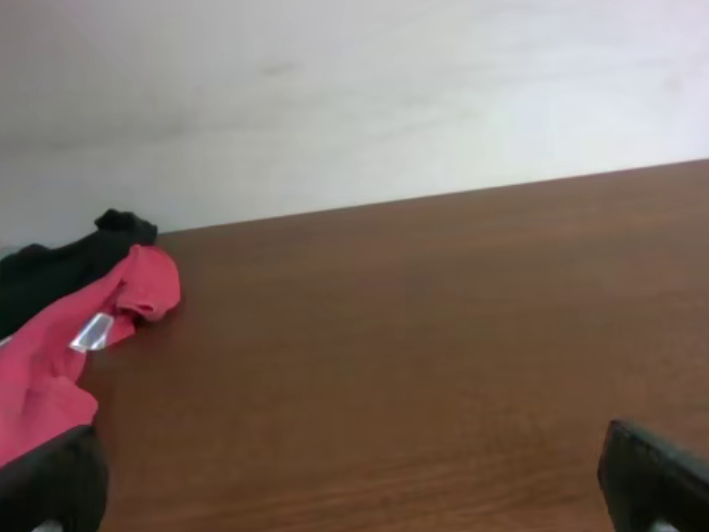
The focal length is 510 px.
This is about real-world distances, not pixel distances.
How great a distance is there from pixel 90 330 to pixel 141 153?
24.3 centimetres

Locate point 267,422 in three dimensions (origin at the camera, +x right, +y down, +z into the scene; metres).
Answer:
(-0.057, 0.103, 0.336)

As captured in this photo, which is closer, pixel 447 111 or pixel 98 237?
pixel 98 237

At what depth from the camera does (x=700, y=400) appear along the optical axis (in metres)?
0.308

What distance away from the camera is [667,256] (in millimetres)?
451

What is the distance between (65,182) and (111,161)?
63mm

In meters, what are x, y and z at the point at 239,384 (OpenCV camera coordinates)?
(-0.084, 0.086, 0.372)

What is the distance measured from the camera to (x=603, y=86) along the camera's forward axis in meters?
0.574

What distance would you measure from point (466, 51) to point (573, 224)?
0.216 m

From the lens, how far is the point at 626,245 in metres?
0.475

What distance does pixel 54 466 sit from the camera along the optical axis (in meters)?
0.080

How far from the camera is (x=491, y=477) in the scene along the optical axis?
28.0 centimetres

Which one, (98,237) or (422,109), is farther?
(422,109)

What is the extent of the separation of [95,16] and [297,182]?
263 mm

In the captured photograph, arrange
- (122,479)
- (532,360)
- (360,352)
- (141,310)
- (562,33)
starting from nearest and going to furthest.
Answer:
(122,479), (532,360), (360,352), (141,310), (562,33)

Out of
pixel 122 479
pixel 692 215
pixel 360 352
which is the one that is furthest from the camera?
pixel 692 215

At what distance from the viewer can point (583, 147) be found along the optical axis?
2.000ft

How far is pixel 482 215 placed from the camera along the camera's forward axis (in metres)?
0.563

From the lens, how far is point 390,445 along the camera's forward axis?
30.7 centimetres

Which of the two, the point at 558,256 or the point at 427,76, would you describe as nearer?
the point at 558,256

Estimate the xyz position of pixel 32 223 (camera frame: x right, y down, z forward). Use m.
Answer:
(-0.389, -0.051, 0.616)

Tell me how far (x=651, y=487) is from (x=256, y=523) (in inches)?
9.47

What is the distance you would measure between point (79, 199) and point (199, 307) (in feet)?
0.841
